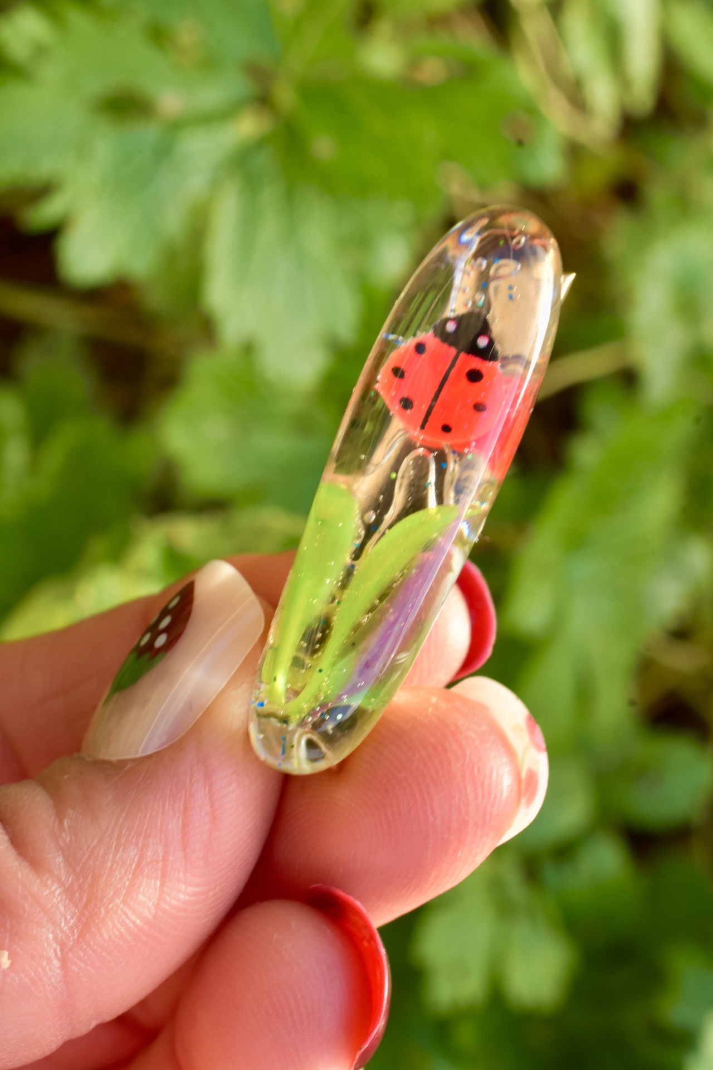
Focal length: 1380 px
Tell me the width of the red ladybug in the real world. [centimeters] Answer: Roughly 1.1 cm.
I'd like the real length of the ladybug hair clip at 409,486, please. [centimeters] Answer: Roughly 5.0 cm.
what depth is the red ladybug at
[centimeters] Answer: Roughly 11.3 cm.
How broad is the ladybug hair clip at 409,486? [centimeters] Answer: Roughly 1.4 cm.
What's the camera depth reading for the ladybug hair clip at 409,486? [centimeters] Answer: Roughly 11.3 cm.
